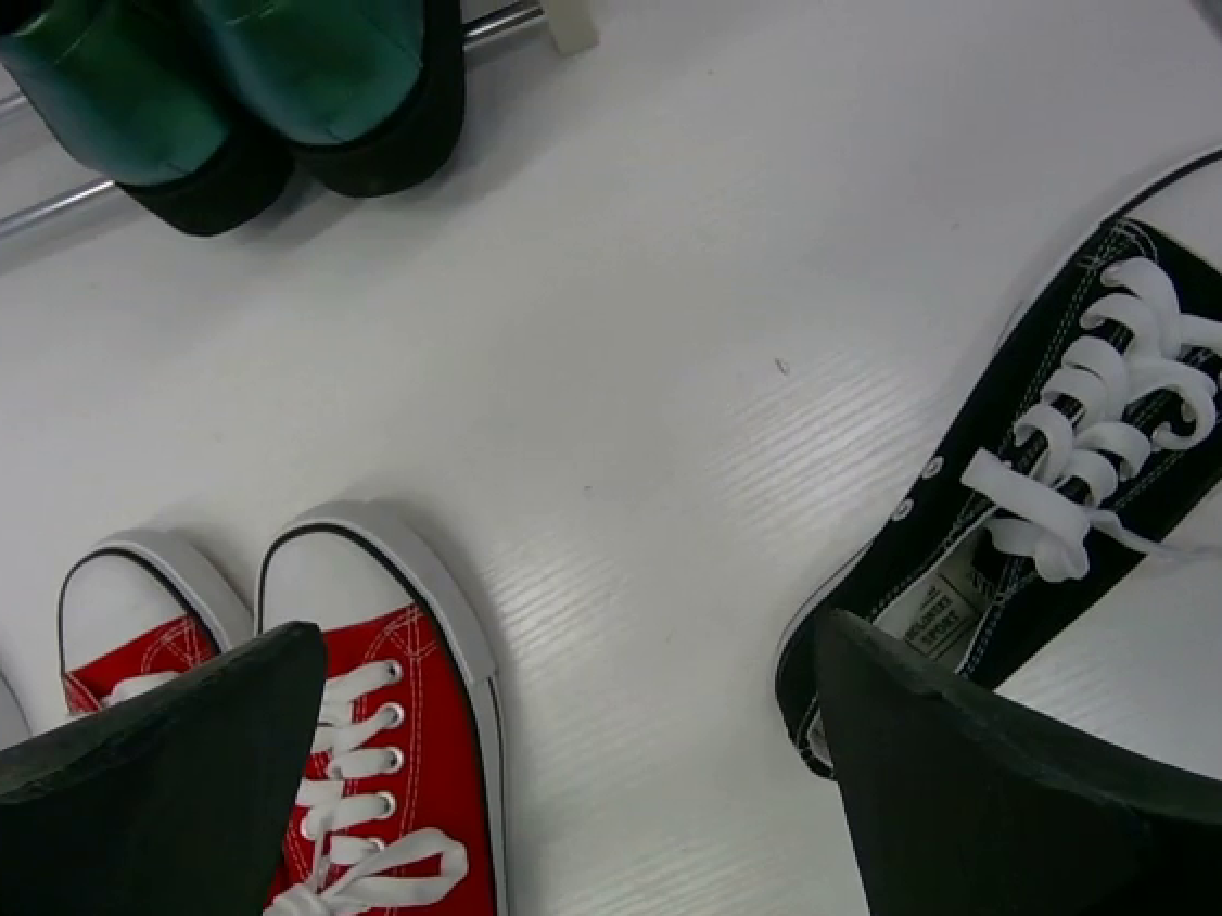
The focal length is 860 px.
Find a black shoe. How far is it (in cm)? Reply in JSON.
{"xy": [1116, 402], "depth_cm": 24.9}
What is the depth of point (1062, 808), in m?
0.070
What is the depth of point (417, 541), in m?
0.350
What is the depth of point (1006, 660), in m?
0.268
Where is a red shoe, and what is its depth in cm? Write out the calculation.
Position in the image: (146, 608)
Endpoints: (58, 648), (214, 571)
Span in the image = sqrt((214 - 58)^2 + (648 - 571)^2) = 174 px
True span: about 7.2 cm
Distance = focal length * true span / span in the image = 860 * 7.2 / 174 = 35.6 cm
